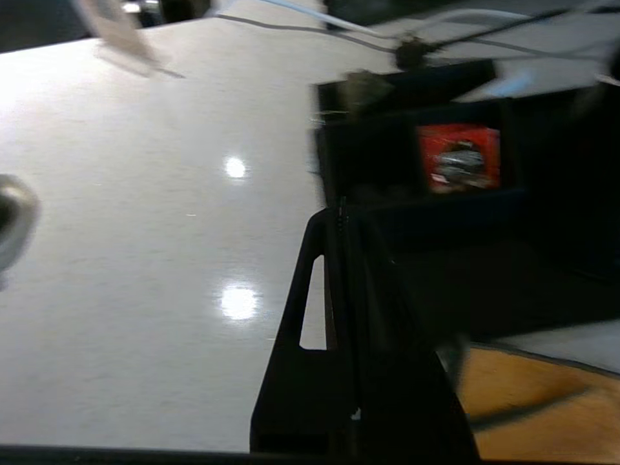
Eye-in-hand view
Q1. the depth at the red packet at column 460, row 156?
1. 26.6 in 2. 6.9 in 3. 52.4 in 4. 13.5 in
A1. 4. 13.5 in

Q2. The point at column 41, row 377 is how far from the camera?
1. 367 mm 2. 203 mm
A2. 1. 367 mm

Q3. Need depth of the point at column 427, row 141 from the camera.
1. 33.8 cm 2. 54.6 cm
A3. 1. 33.8 cm

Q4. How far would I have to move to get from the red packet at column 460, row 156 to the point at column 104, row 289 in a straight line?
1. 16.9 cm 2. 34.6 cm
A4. 2. 34.6 cm

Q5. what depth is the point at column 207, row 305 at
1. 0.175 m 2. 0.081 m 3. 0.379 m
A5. 3. 0.379 m

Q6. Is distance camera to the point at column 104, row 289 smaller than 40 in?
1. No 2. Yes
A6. 2. Yes

